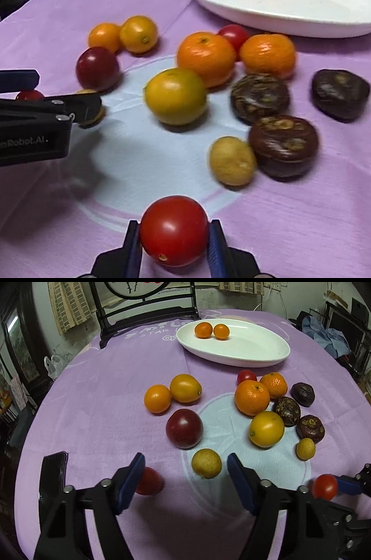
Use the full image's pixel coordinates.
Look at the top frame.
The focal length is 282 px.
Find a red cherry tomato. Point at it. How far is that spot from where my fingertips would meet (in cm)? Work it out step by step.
Where the fingertips would meet: pixel (178, 235), depth ≈ 12.9 cm
Red cherry tomato: pixel (174, 230), depth ≈ 10.2 cm
Forward = object depth − fingertip depth = 10.2 − 12.9 = -2.7 cm
Right of the fingertips ≈ -0.2 cm
Down from the fingertips ≈ -1.0 cm
Distance = √(forward² + right² + down²) = √((-2.7)² + (-0.2)² + (-1.0)²) = 2.9 cm
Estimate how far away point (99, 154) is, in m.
0.18
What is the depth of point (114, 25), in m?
0.26
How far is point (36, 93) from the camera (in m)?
0.20
